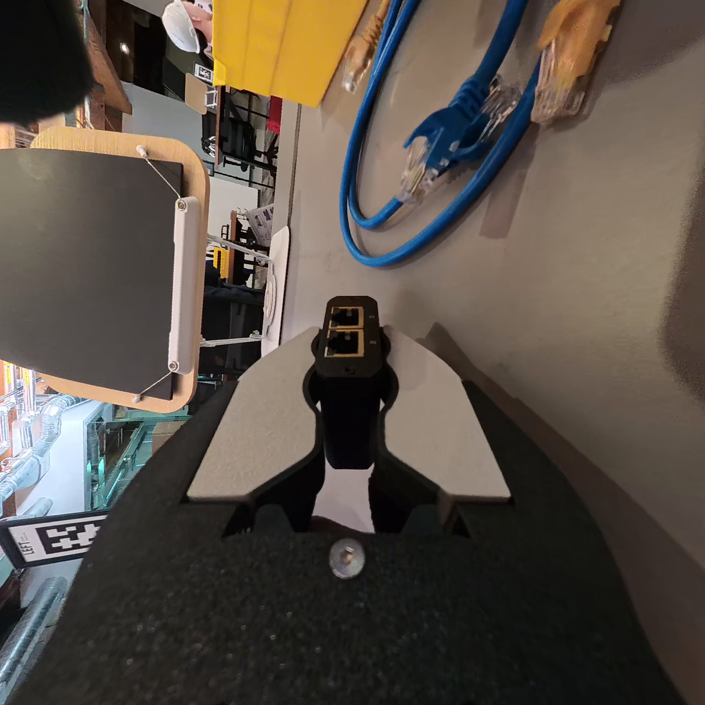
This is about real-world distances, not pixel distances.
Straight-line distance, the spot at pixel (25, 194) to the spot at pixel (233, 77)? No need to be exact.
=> Just about 0.34 metres.
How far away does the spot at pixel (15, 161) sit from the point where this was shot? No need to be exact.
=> I'd estimate 0.38 metres.
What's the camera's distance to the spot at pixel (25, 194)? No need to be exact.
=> Close to 0.38 metres.
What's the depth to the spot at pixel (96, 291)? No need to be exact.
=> 0.38 metres from the camera.
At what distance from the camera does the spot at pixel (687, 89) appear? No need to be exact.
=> About 0.06 metres.
